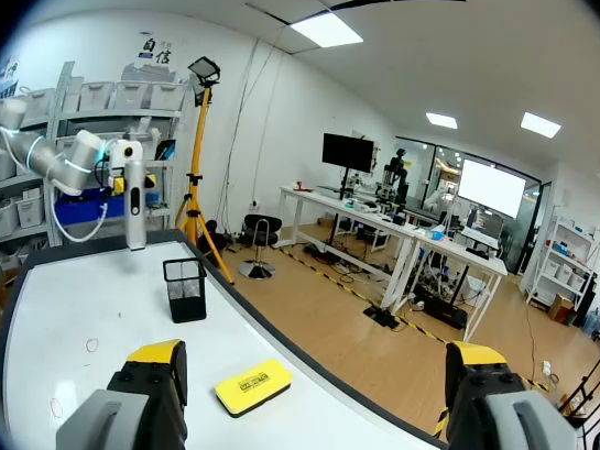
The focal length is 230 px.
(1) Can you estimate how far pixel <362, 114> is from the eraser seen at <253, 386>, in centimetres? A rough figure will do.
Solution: Straight line: 481 cm.
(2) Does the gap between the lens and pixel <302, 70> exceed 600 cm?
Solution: no
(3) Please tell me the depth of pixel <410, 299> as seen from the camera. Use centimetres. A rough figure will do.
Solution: 204 cm from the camera.
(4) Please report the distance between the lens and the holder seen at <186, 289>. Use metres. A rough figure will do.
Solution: Depth: 0.38 m.
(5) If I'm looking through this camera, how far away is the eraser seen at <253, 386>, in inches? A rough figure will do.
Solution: Maybe 10 in.
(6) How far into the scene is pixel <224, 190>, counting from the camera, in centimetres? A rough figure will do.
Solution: It's about 274 cm away.
